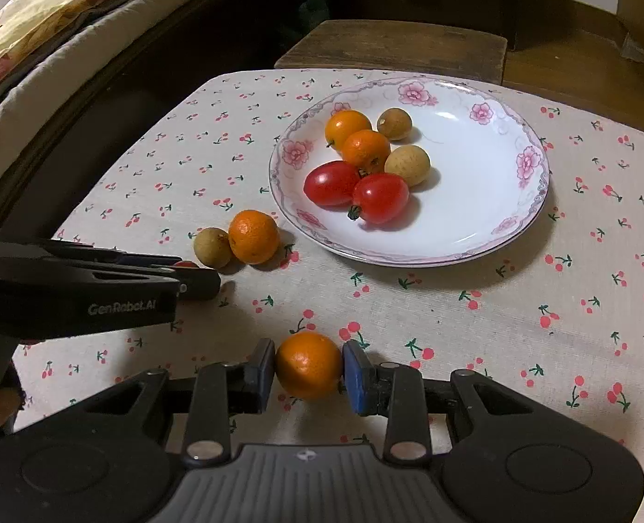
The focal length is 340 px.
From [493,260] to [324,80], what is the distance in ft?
0.870

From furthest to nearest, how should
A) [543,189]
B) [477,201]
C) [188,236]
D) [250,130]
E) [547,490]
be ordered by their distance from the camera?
[250,130], [188,236], [477,201], [543,189], [547,490]

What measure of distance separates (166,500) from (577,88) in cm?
102.0

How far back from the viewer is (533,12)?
84.5cm

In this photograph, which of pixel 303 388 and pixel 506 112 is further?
pixel 506 112

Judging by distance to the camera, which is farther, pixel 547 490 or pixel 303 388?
pixel 303 388

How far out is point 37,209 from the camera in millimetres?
301

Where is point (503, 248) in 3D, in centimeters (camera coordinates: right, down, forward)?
(11.1, -0.8, 19.2)

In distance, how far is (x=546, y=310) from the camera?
0.540 ft

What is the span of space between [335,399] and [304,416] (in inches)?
0.72

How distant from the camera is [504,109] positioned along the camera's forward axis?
213 mm

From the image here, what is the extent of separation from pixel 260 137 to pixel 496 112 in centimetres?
20.9

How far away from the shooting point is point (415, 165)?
0.683ft

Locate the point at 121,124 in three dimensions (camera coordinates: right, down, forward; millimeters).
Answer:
(-272, -191, 389)

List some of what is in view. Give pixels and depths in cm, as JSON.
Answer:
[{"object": "plate", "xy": [512, 233], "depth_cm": 15.7}]

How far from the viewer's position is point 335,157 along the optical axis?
25.4 centimetres

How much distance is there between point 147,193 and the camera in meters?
0.294

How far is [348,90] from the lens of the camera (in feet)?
0.864
